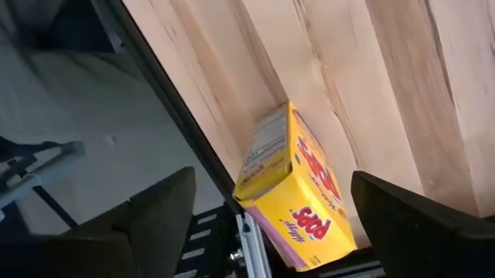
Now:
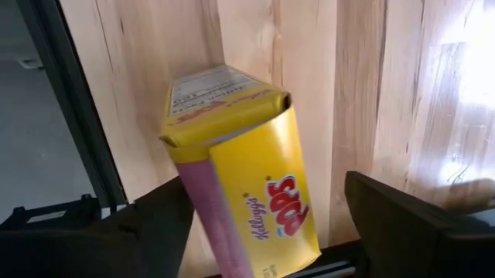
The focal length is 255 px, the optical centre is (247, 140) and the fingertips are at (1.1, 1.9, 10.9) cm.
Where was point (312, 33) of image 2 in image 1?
[354, 53]
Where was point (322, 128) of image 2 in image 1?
[391, 127]
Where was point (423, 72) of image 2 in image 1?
out of view
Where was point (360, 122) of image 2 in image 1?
[432, 110]
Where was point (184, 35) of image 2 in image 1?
[255, 92]
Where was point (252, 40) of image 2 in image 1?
[304, 77]
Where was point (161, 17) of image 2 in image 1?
[238, 86]
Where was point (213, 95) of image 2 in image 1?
[263, 156]
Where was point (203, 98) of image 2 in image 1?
[258, 159]
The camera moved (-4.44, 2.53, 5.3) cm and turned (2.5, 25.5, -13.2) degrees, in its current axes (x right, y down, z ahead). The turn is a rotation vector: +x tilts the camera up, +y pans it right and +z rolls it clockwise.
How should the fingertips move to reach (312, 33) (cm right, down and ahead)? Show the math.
Same point in image 1: (354, 53)
Lens distortion: small
Without the rotation = (354, 53) rotated by (-2.5, -25.5, 13.2) degrees = (249, 84)
Disparity in x = 249 - 312 = -63 px
Pixels from centre = 249 - 247 = 2 px
Depth = (focal length * move right - pixels from centre * move ahead) / disparity = (255 * (-4.44) - 2 * 5.3) / (-63) = (-1132.2 - 10.6) / (-63) = -1142.8 / (-63) = 18.1 cm
Right of the camera = (x - centre x) * depth / focal length = (312 - 247) * 18.1 / 255 = 4.6 cm
Down from the camera = (y - centre y) * depth / focal length = (33 - 140) * 18.1 / 255 = -7.6 cm
From the fingertips = (right, down, depth) - fingertips = (4.6, -7.6, 18.1) - (1.1, 1.9, 10.9) = (3.5, -9.5, 7.2) cm
Would the fingertips close on that exact spot? no
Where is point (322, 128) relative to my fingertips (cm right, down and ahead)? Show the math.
Same point in image 1: (391, 127)
Lens distortion: small
Without the rotation = (391, 127) rotated by (-2.5, -25.5, 13.2) degrees = (264, 156)
Disparity in x = 264 - 322 = -58 px
Pixels from centre = 264 - 247 = 17 px
Depth = (focal length * move right - pixels from centre * move ahead) / disparity = (255 * (-4.44) - 17 * 5.3) / (-58) = (-1132.2 - 90.1) / (-58) = -1222.3 / (-58) = 21.1 cm
Right of the camera = (x - centre x) * depth / focal length = (322 - 247) * 21.1 / 255 = 6.2 cm
Down from the camera = (y - centre y) * depth / focal length = (128 - 140) * 21.1 / 255 = -1.0 cm
From the fingertips = (right, down, depth) - fingertips = (6.2, -1.0, 21.1) - (1.1, 1.9, 10.9) = (5.1, -2.9, 10.2) cm
Would the fingertips close on that exact spot? no
